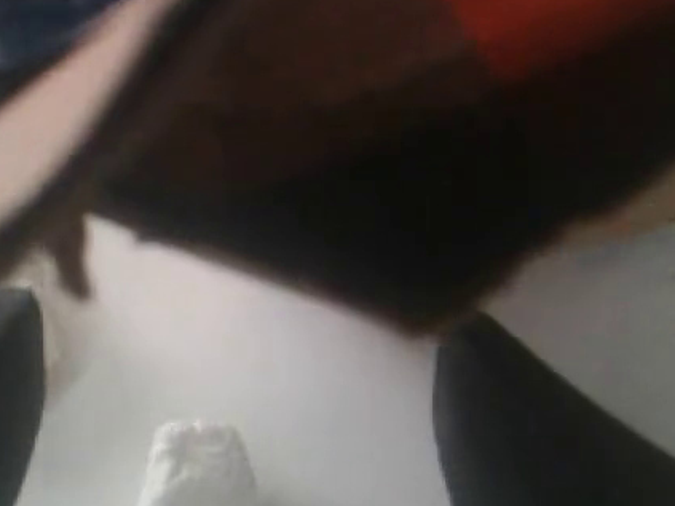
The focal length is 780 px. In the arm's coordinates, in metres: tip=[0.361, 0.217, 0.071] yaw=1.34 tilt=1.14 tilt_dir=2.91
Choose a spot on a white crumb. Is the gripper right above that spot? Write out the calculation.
White crumb: pixel (192, 482)
Going straight down, the gripper lands at: (238, 466)
Error right in the picture ≈ -0.009 m
Error up in the picture ≈ -0.003 m
Picture right, in the arm's axes = (cos(yaw), sin(yaw)) = (cos(1.34), sin(1.34)) = (0.229, 0.973)
Picture up, in the arm's axes = (-sin(yaw), cos(yaw)) = (-0.973, 0.229)
Move = error right × picture right + error up × picture up = -0.009 × (0.229, 0.973) + (-0.003) × (-0.973, 0.229) = (0.001, -0.009) m
Goal = tip + move = (0.361, 0.217) + (0.001, -0.009) = (0.362, 0.208) m
Length of the move = √(0.001² + (-0.009)²) = 0.009 m
Lined up (within 0.02 m)? 0.009 < 0.02, so yes
